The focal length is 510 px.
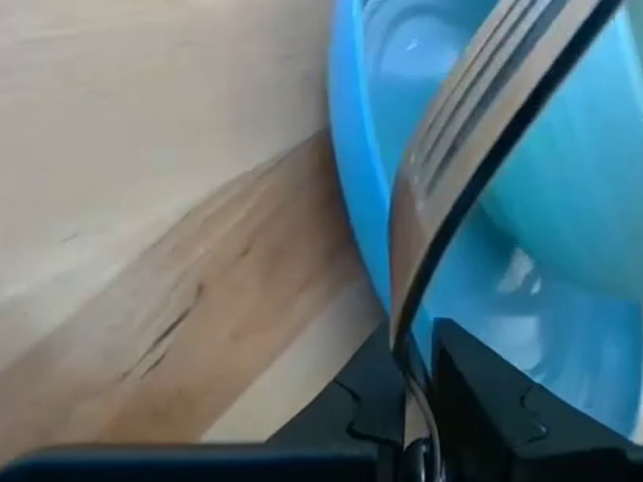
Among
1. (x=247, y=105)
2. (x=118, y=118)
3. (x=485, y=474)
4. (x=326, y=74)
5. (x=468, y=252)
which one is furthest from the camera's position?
(x=468, y=252)

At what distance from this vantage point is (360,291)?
141mm

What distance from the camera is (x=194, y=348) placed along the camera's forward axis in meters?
0.11

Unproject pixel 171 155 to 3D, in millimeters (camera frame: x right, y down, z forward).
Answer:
(-32, -18, 113)

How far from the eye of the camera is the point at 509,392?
0.223 ft

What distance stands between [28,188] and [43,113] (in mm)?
15

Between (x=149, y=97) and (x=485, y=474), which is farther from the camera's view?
(x=149, y=97)

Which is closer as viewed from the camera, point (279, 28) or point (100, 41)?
point (100, 41)

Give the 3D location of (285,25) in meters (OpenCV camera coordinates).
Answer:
(-0.009, -0.059, 0.143)

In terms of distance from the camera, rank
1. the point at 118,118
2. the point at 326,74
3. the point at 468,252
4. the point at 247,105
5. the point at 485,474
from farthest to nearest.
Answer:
1. the point at 468,252
2. the point at 326,74
3. the point at 247,105
4. the point at 118,118
5. the point at 485,474

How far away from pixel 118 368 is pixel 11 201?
0.03 metres

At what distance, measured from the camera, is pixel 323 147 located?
0.14 m

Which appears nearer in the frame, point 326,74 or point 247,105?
point 247,105

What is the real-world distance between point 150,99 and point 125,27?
0.02m

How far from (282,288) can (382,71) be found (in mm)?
84

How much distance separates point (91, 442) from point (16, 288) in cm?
2.9

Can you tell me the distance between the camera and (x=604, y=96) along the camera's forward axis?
124 millimetres

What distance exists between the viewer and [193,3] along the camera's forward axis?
0.411ft

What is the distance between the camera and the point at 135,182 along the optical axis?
0.11 metres

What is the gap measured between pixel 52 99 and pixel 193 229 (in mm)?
35

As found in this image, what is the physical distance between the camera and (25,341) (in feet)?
0.29

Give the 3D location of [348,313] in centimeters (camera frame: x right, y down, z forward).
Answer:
(0.8, 2.0, 13.7)

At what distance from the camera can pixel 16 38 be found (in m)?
0.10
